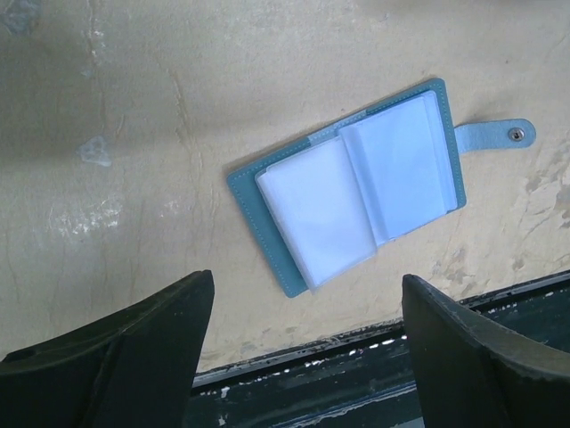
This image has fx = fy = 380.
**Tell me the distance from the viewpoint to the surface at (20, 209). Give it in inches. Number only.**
9.1

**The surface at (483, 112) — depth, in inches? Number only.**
10.6

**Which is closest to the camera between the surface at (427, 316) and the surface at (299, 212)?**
surface at (427, 316)

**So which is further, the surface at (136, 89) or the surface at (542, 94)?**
surface at (542, 94)

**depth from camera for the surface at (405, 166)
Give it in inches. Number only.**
10.4

